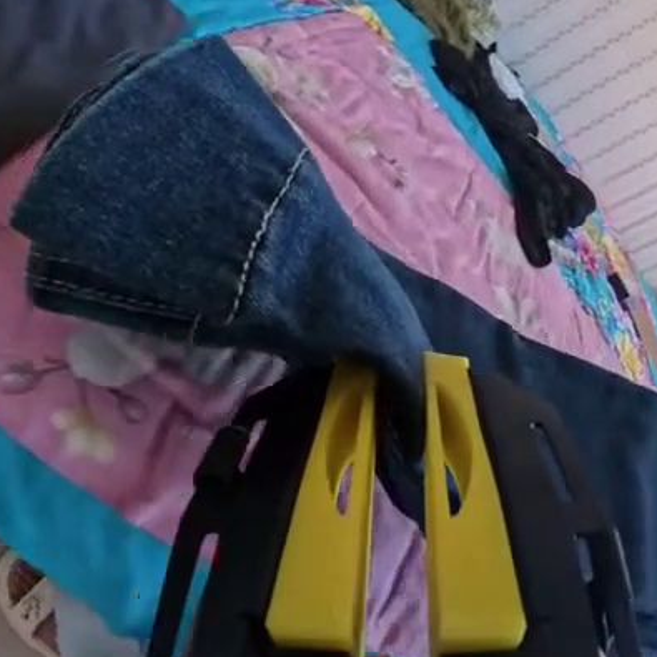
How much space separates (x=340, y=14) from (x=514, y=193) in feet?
1.565

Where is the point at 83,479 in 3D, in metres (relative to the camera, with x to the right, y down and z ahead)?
(-0.137, 0.080, 0.234)

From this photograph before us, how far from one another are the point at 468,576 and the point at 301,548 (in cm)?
2.7

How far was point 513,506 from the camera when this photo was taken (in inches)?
2.89

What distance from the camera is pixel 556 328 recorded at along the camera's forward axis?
2.423 feet

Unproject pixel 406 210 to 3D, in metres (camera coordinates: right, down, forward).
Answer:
(0.087, -0.137, 0.527)

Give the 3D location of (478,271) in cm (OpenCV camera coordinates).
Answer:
(19.9, -7.8, 60.4)

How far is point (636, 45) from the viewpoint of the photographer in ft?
4.399

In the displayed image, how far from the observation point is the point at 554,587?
0.193ft

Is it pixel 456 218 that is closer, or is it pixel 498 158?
pixel 456 218

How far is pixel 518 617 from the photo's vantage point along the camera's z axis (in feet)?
0.185

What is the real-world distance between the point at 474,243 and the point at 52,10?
22.04 inches

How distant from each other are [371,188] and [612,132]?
1670mm

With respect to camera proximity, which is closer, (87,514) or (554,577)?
(554,577)

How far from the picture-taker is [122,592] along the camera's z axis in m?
0.241

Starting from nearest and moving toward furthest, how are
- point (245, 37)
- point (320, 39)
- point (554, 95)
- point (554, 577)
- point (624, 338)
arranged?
point (554, 577) → point (245, 37) → point (320, 39) → point (624, 338) → point (554, 95)

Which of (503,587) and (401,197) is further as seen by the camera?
(401,197)

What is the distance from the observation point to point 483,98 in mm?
916

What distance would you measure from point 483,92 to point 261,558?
1.082 metres

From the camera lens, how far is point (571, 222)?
100.0 cm

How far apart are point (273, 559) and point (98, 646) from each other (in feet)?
0.886

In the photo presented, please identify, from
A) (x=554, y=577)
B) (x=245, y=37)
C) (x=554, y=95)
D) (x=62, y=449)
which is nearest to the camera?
(x=554, y=577)

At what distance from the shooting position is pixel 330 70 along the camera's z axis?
0.554 metres
